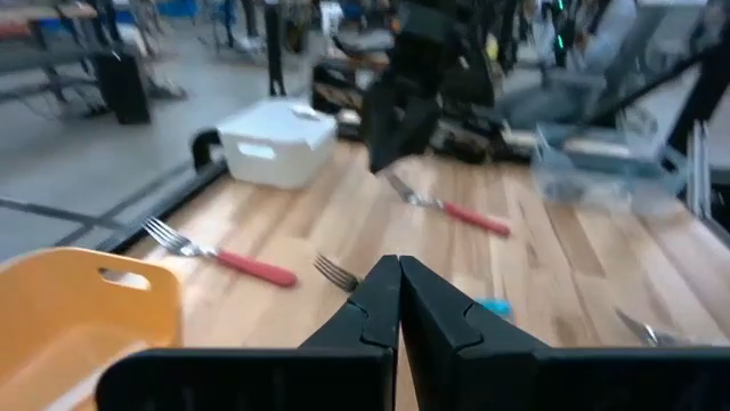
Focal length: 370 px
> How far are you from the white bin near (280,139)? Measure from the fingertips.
Approx. 43.9 cm.
